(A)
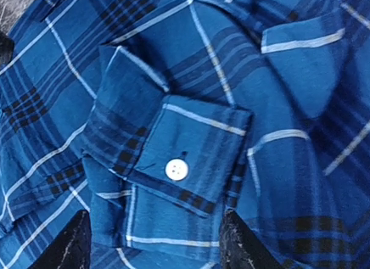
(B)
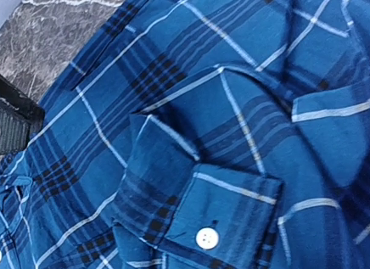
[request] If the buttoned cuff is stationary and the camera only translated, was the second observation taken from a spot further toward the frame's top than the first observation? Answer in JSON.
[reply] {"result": "yes"}
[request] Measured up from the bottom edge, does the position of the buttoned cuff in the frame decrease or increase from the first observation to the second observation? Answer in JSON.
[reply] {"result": "decrease"}
